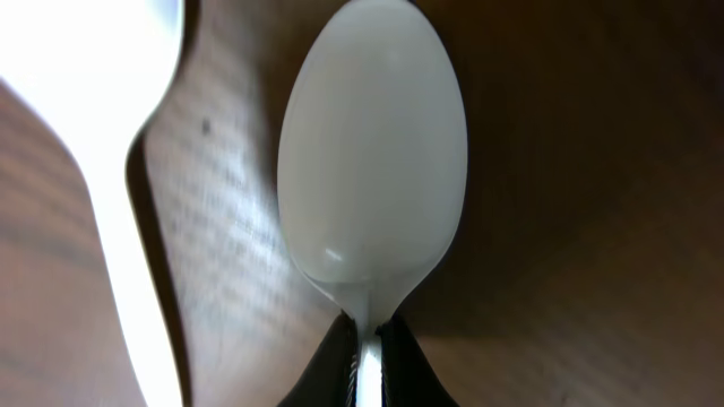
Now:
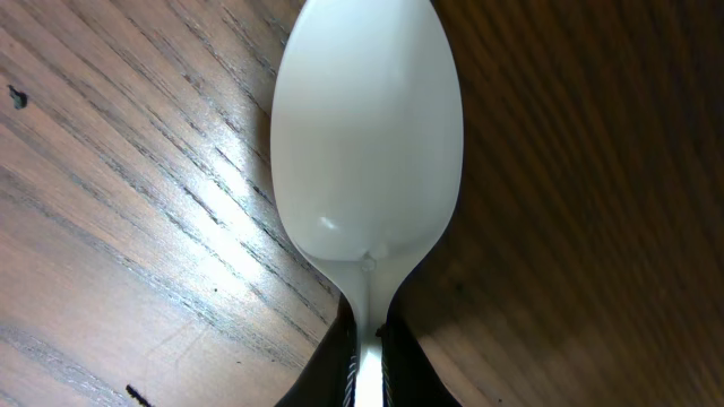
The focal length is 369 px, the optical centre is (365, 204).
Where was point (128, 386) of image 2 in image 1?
out of view
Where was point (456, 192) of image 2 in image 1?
moved
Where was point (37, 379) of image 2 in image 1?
out of view
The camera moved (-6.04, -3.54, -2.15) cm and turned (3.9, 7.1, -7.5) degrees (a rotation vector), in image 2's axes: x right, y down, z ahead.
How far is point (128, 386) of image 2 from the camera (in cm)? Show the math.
Match in image 1: out of view, so can't triangulate
Depth ~ 10.6 cm
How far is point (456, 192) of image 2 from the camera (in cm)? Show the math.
Match in image 1: it moved, so can't triangulate
Depth ~ 7.6 cm
